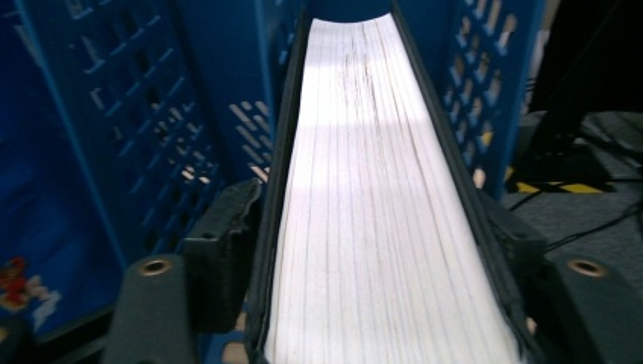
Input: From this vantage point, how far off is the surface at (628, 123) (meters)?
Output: 1.331 m
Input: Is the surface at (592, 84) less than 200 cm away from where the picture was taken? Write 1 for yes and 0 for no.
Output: 1
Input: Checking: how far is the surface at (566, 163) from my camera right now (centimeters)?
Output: 115.3 cm
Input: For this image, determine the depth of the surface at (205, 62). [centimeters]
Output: 21.6 cm
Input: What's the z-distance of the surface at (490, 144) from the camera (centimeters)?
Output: 12.6 cm
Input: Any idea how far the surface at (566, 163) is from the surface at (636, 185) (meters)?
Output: 0.209 m
